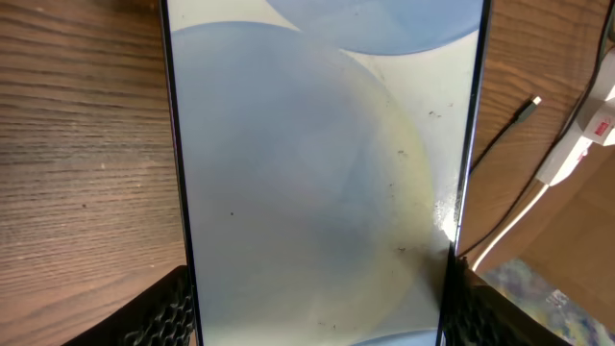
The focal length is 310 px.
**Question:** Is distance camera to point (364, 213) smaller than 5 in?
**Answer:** yes

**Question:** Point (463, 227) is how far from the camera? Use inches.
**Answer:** about 17.6 in

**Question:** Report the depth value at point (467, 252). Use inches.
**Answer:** about 20.9 in

